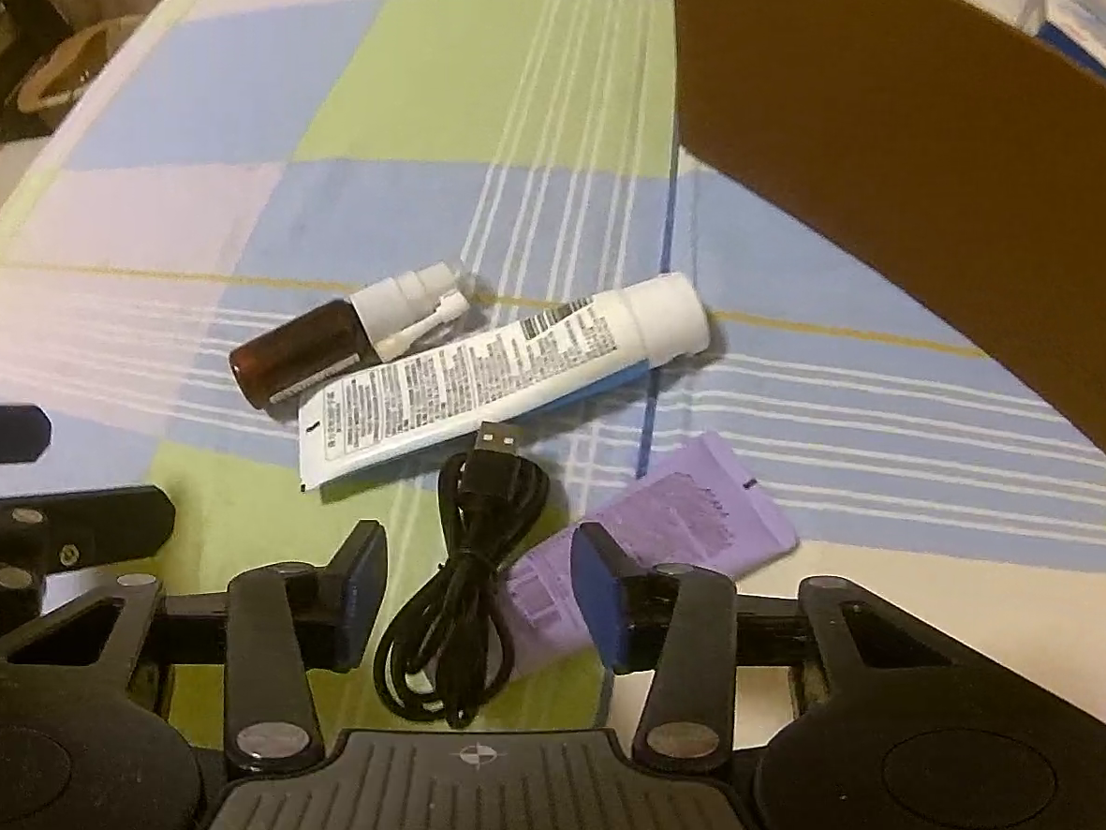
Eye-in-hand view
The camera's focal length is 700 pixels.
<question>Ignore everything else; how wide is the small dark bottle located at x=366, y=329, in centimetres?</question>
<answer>~2.5 centimetres</answer>
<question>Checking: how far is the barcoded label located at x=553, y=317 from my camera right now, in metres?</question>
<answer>~0.223 metres</answer>
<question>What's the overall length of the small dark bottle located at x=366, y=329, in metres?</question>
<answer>~0.084 metres</answer>
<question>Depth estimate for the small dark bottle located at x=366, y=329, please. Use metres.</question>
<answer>~0.236 metres</answer>
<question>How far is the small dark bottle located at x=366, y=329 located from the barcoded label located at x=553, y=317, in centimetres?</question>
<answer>~6.3 centimetres</answer>
